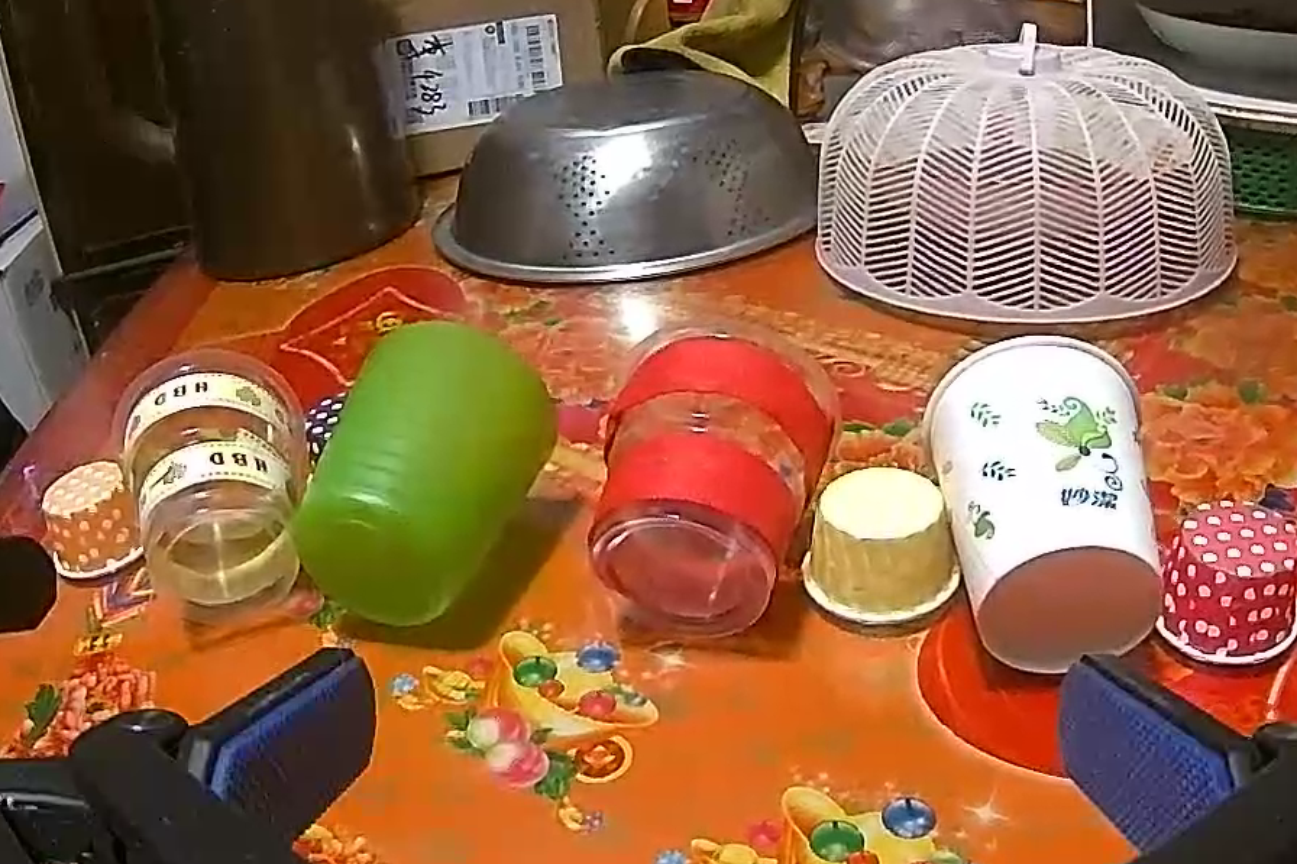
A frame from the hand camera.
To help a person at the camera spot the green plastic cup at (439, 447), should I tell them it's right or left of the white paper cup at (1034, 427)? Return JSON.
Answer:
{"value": "left"}
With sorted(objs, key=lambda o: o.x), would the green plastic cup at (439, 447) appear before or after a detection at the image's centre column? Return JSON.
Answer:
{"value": "before"}
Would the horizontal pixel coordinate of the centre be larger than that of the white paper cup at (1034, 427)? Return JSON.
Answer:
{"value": "no"}
